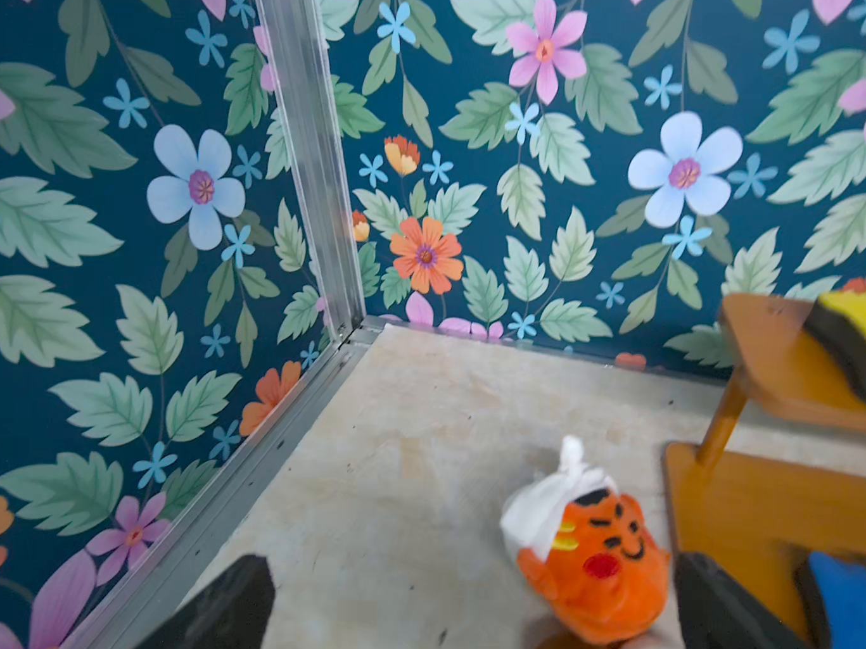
Question: How far does the hand need to go straight ahead to be even with the orange plush toy located at column 598, row 570? Measure in cm. Roughly is fine. Don't use digits.
Answer: Nine centimetres

Question: sideways offset the orange plush toy located at column 598, row 570 vs gripper
Measure in cm. Roughly is fine. Don't use digits.
Answer: Right: six centimetres

